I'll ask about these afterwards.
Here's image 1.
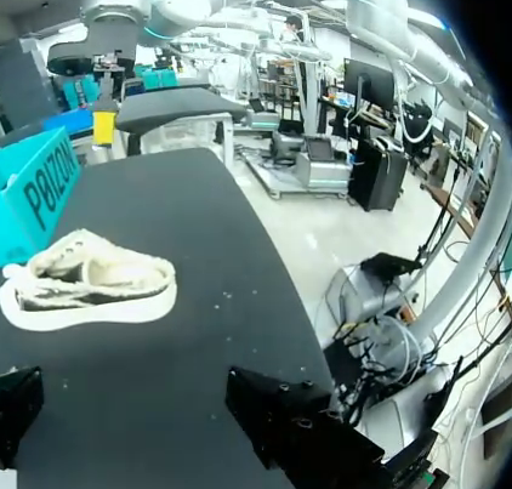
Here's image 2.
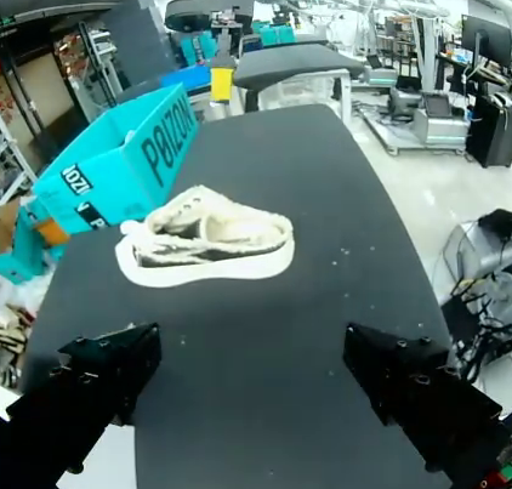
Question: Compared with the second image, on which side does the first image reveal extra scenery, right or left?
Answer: right

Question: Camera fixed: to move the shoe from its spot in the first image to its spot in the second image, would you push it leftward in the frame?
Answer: no

